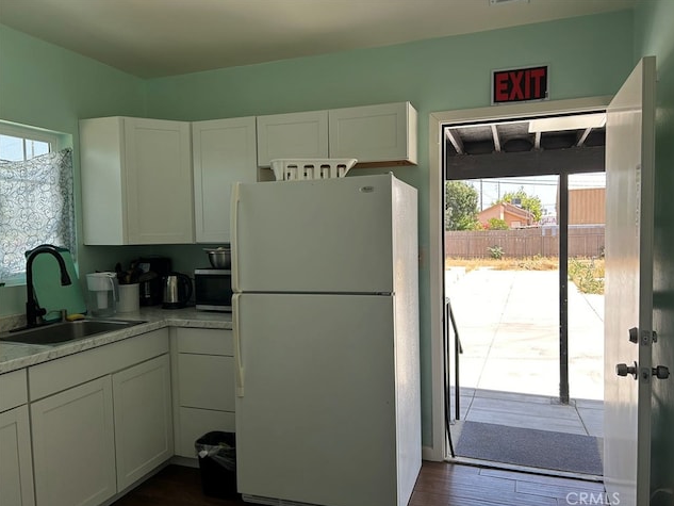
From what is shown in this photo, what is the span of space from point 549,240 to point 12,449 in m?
4.42

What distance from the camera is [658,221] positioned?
2018mm

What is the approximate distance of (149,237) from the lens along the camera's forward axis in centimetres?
307

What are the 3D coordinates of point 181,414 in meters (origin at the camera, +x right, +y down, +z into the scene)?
(-0.90, 0.94, 2.88)

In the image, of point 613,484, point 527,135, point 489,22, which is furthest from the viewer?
point 527,135

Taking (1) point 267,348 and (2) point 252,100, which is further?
(2) point 252,100

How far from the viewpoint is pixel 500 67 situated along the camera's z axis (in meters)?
2.76

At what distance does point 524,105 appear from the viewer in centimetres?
271

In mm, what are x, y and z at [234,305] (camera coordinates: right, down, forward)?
(-499, 255, 2417)

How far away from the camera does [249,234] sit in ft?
7.87

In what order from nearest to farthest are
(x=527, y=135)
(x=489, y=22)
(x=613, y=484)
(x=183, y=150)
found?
1. (x=613, y=484)
2. (x=489, y=22)
3. (x=183, y=150)
4. (x=527, y=135)

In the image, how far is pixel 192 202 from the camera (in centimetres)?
317

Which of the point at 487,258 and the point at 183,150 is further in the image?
the point at 487,258

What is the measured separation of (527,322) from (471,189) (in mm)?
1528

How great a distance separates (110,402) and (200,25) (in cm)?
201

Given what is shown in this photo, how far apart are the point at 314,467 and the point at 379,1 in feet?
7.43

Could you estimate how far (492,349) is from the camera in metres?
5.22

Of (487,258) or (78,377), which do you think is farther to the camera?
(487,258)

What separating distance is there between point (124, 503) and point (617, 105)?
3054 mm

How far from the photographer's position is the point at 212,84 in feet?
11.1

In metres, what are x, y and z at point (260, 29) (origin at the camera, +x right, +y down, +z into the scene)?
(-0.42, -1.22, 2.71)

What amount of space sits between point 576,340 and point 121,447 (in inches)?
161

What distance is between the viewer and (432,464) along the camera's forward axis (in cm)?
294
